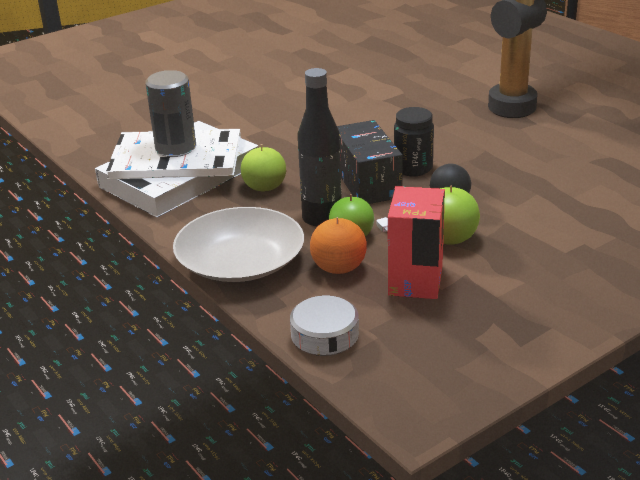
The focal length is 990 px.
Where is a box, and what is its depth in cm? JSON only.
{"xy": [415, 242], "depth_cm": 125.1}
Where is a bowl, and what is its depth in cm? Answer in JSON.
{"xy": [238, 243], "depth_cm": 141.9}
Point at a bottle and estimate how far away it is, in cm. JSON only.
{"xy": [318, 152], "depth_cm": 139.0}
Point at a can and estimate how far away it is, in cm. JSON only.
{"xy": [171, 113], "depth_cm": 151.2}
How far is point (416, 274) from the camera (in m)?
1.277
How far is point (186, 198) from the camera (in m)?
1.531
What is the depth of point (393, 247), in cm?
126.1
